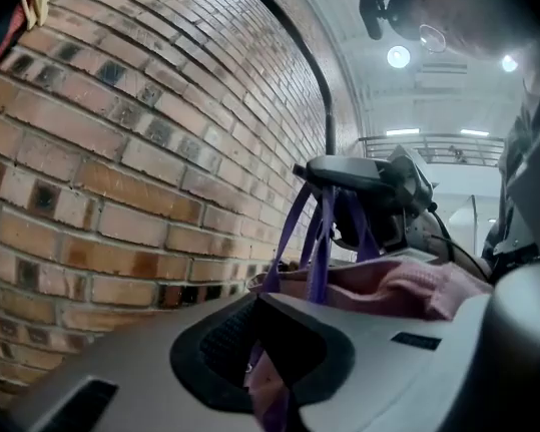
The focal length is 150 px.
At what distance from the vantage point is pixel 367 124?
3974 millimetres

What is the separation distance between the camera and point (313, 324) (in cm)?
6.6

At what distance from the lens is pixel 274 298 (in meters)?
0.097

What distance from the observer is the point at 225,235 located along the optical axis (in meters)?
0.375

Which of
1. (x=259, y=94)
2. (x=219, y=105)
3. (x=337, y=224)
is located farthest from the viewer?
(x=259, y=94)

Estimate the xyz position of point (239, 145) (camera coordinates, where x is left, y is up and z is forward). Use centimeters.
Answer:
(8.2, 19.6, 39.4)

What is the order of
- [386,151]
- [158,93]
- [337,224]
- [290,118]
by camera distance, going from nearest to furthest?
1. [337,224]
2. [158,93]
3. [290,118]
4. [386,151]

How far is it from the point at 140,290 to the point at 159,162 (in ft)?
0.810

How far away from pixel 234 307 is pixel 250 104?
52.6 centimetres

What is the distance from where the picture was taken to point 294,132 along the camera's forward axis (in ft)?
2.088

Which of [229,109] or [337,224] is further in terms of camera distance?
[229,109]

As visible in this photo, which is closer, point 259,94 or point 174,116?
point 174,116

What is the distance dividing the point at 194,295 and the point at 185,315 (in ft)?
0.976

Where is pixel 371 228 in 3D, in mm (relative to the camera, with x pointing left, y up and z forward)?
(-118, -14, 160)

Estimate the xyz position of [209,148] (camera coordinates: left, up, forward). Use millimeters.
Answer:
(139, 158, 321)

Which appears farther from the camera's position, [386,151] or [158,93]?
[386,151]

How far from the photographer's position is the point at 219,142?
1.121 ft

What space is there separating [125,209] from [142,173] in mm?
71

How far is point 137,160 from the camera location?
0.668 ft

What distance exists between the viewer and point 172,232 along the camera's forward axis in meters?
0.267

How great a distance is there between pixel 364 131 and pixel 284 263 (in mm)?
5168

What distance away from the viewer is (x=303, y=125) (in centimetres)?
71.2

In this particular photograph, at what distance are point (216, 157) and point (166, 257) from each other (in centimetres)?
25.0
